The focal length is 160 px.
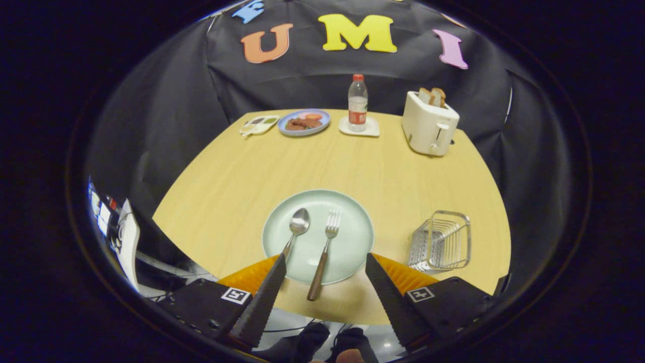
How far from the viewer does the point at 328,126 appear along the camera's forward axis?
57.0 centimetres

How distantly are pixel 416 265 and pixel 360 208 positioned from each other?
162 mm

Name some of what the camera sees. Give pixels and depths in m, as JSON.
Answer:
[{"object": "fork", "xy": [325, 254], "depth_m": 0.244}]

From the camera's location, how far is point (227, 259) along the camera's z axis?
0.810 ft

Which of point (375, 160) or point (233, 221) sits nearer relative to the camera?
point (233, 221)

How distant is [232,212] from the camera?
328mm

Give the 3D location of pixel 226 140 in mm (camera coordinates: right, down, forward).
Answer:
(-431, -214, 568)

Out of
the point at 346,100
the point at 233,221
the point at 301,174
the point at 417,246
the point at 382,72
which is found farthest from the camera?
the point at 346,100

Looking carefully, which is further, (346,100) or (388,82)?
(346,100)

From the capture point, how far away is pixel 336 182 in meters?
0.375

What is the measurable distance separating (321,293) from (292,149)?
430 mm

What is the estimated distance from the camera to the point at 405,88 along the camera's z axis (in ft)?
1.901

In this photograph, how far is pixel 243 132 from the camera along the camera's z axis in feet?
1.866

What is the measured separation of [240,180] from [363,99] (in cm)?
44.6

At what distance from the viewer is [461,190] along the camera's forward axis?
0.323 metres

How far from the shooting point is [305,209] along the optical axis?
311 millimetres

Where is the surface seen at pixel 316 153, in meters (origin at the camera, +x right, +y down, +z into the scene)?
(-0.032, -0.102, 0.457)

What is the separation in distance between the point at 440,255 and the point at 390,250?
108 millimetres
